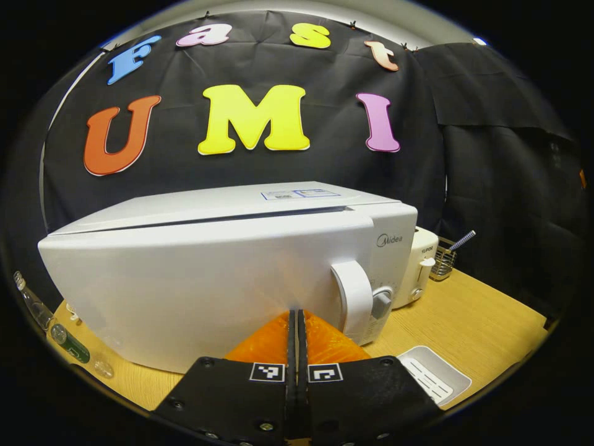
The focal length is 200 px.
How far does the point at (223, 101) lie from the point of view of this shot? A rough figure will do. Reply in plain English.
Answer: In camera coordinates, the point at (223, 101) has a depth of 490 millimetres.
Estimate the depth separation of the point at (321, 160) relative to the curved handle at pixel (354, 298). A rough figure will do. Reply in plain English.
Answer: With the curved handle at pixel (354, 298) set to zero depth, the point at (321, 160) sits at 512 millimetres.
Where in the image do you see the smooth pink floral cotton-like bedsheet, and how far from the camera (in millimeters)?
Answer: I can't see the smooth pink floral cotton-like bedsheet here.
